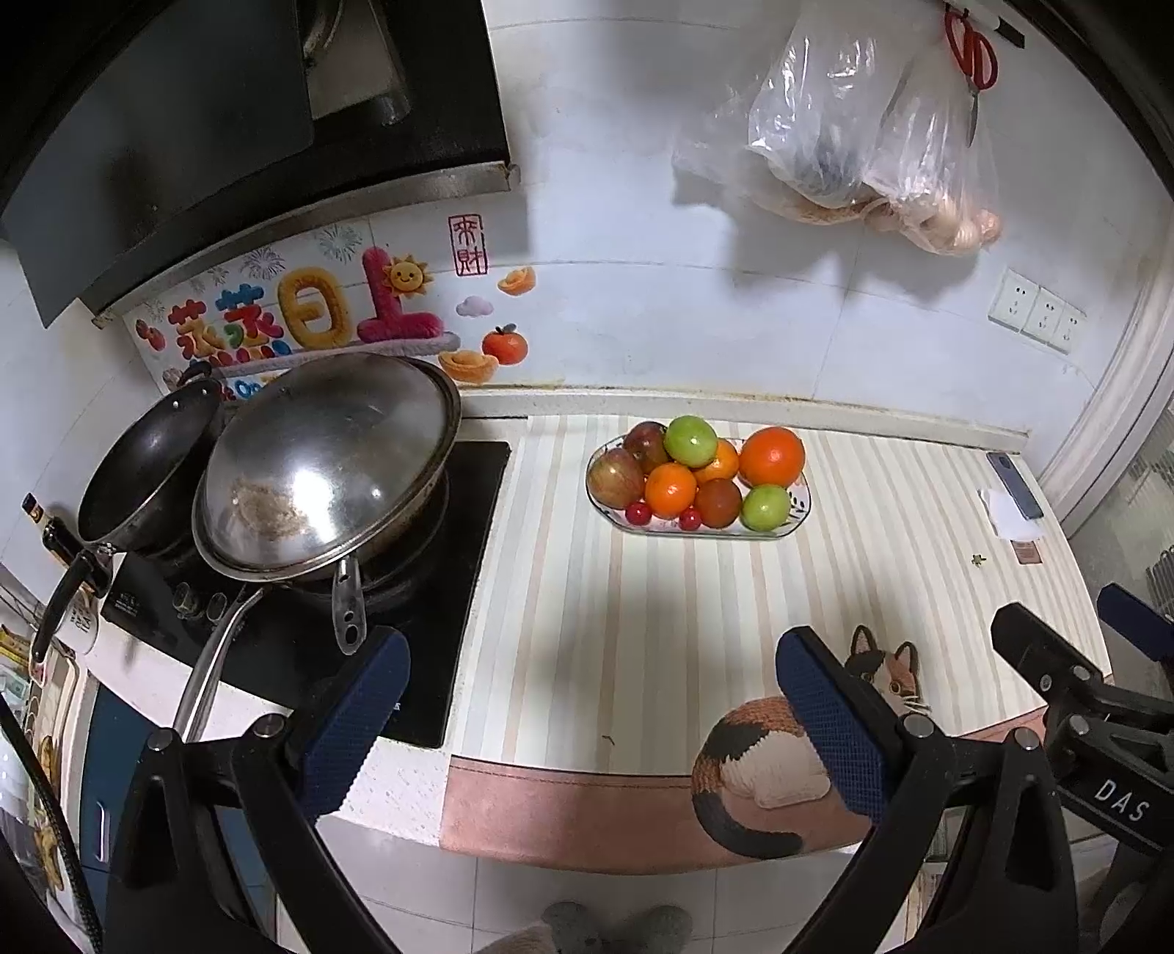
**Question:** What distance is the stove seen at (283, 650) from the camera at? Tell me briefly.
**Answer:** Estimated at 0.403 m.

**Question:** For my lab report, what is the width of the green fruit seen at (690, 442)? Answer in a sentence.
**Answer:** It's about 0.061 m across.

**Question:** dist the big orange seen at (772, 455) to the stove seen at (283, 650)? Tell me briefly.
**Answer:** Best guess: 0.611 m.

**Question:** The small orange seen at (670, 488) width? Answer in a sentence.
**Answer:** I'd say 0.059 m.

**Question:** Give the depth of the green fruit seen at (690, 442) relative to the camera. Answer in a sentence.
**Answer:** I'd estimate 0.475 m.

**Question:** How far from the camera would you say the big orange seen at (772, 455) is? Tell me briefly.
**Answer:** Approximately 0.493 m.

